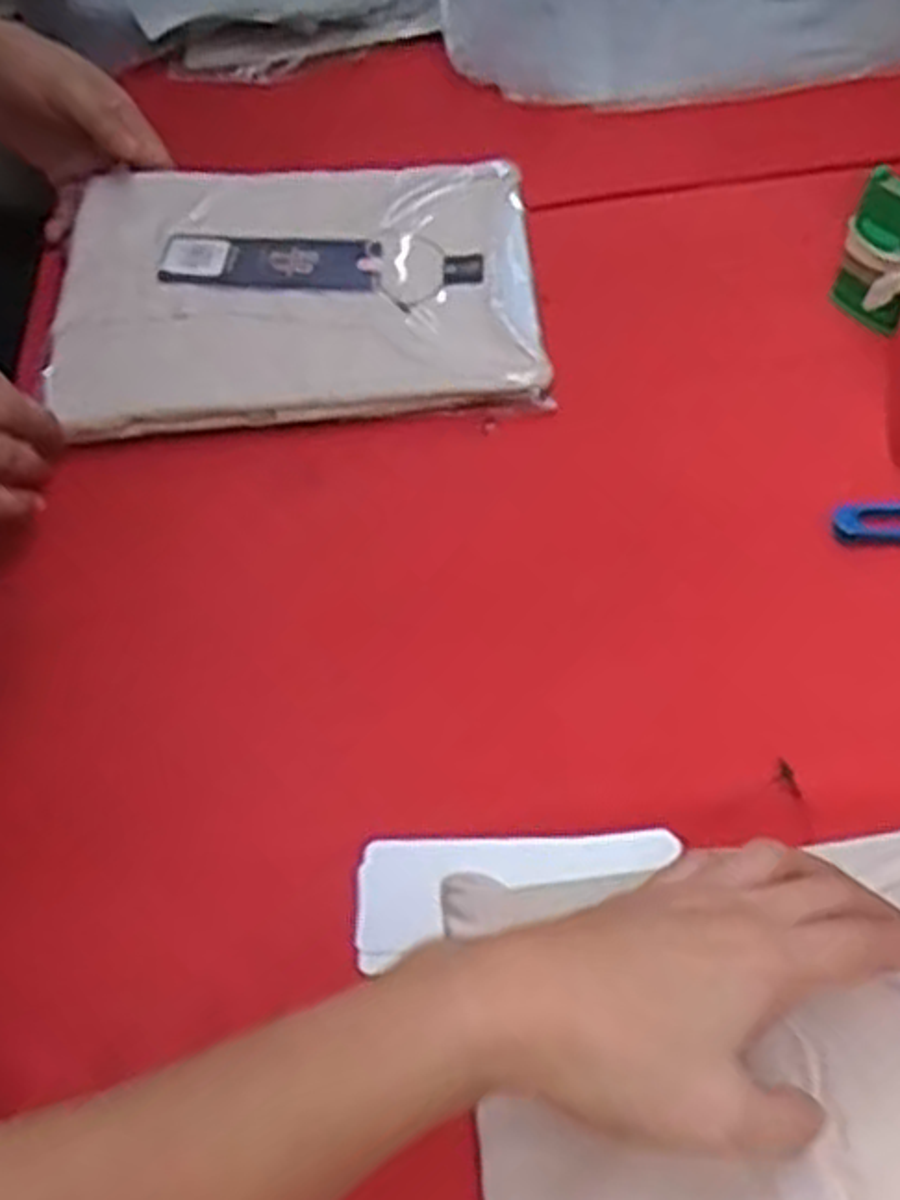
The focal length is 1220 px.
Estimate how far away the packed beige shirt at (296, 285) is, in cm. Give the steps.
Opposite edges: (52, 319), (534, 275)
Physical size ≈ 27.2 cm
Size in pixels = √((534 − 52)² + (319 − 275)²) = 484 px
Distance = focal length × physical size / size in pixels = 1220 × 27.2 / 484 = 68.6 cm
